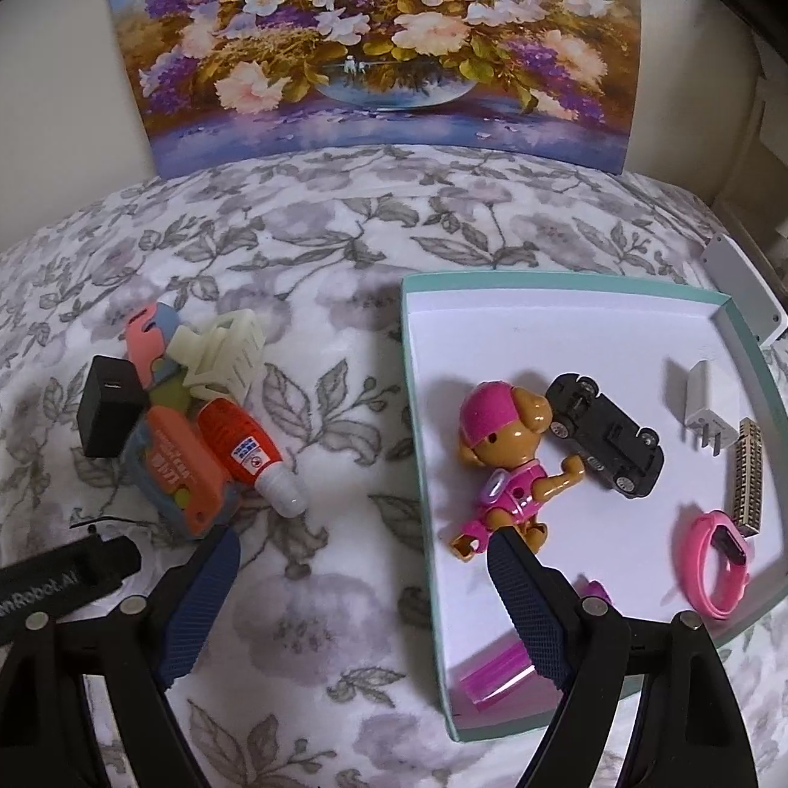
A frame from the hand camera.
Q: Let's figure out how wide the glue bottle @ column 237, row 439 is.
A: 1.0 inches.
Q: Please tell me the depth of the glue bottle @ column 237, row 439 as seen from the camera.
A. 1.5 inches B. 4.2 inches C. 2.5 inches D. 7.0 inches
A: D.
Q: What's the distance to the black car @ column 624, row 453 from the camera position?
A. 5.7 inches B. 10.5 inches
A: A.
